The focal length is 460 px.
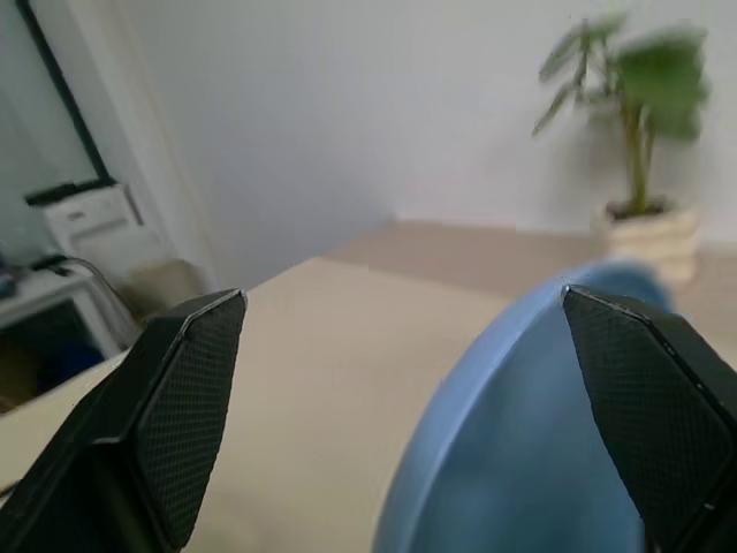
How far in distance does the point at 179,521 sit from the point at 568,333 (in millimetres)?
83

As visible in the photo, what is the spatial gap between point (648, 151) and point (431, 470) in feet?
1.704

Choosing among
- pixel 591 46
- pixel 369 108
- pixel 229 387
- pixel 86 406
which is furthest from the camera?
pixel 369 108

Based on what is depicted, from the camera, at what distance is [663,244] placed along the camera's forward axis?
48.4cm

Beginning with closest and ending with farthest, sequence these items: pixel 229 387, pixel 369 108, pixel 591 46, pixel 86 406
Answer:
pixel 86 406, pixel 229 387, pixel 591 46, pixel 369 108

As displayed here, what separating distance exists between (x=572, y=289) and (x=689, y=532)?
0.160 feet

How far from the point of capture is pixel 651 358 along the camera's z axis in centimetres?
7.2

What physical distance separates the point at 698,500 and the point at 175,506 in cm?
7.4

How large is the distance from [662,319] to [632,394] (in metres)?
0.014

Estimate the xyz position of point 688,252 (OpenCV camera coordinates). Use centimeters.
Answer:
(35.0, -2.5, 48.2)

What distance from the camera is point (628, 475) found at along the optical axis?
0.255 feet

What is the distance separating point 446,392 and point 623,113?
499 millimetres

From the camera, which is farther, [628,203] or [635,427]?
[628,203]

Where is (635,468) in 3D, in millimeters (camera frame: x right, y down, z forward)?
(46, 33, 76)

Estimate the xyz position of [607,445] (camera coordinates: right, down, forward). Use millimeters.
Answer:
(46, 32, 85)

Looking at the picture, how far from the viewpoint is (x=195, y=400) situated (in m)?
0.073

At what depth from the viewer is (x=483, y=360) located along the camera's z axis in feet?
0.312

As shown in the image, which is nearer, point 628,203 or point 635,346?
point 635,346

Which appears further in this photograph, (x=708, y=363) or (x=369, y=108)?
(x=369, y=108)

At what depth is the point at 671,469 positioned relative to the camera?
67 millimetres

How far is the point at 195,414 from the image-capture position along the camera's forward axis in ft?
0.238

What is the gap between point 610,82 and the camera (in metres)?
0.447

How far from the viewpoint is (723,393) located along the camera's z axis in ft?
0.199
